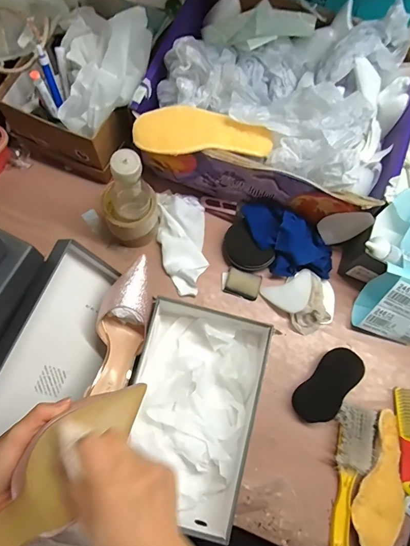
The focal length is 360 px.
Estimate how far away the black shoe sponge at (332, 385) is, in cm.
57.4
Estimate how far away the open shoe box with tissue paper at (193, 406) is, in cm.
53.7
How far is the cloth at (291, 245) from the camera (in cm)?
59.7
